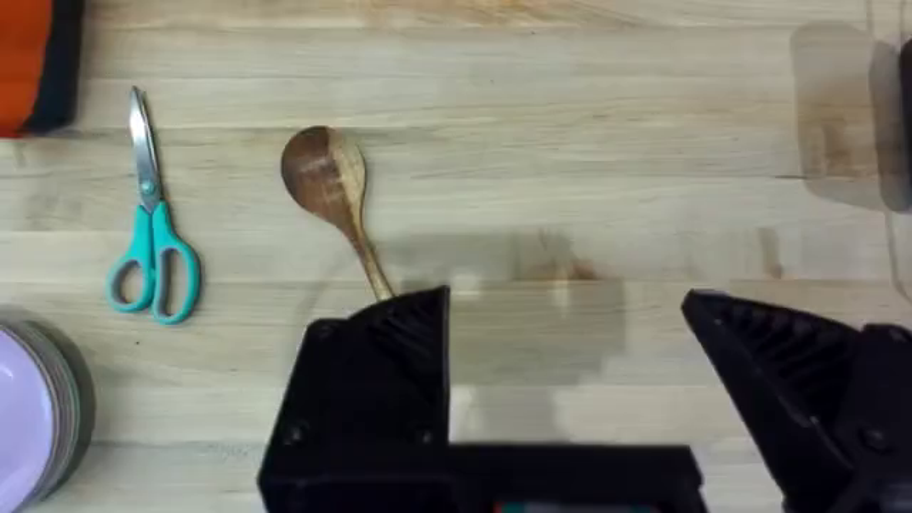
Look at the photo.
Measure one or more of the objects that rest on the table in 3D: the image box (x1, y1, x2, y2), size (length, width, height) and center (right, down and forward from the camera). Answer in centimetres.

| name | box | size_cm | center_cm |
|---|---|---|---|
| wooden spoon | [281, 127, 393, 301] | [15.4, 6.7, 1.9] | [-10.4, -3.4, 45.0] |

